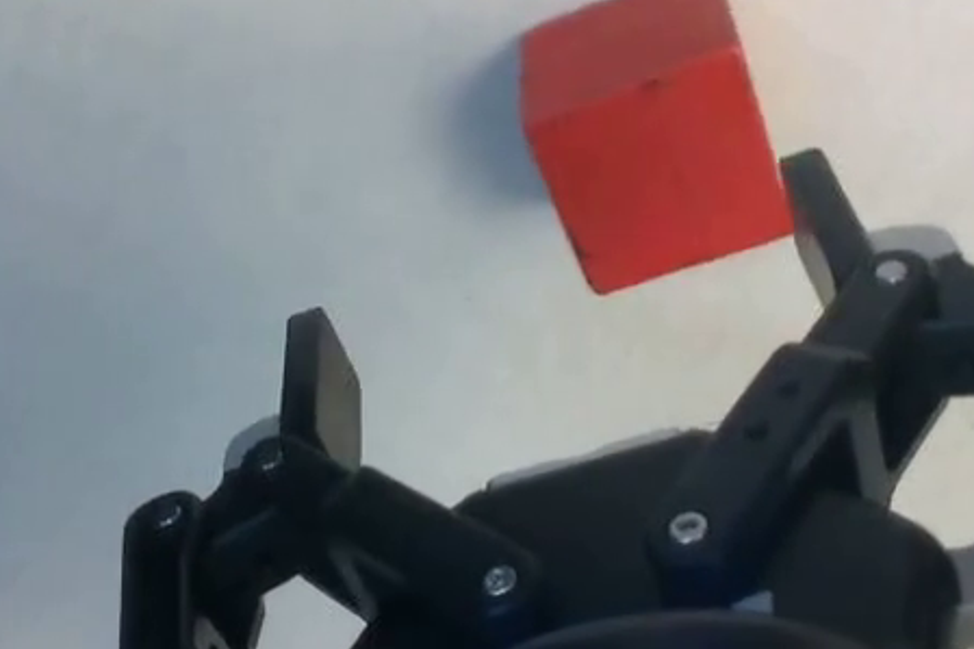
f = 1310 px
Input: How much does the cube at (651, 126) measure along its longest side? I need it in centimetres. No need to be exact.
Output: 7 centimetres
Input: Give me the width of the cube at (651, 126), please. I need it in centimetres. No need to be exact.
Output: 5 centimetres
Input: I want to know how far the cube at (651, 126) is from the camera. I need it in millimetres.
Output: 285 millimetres
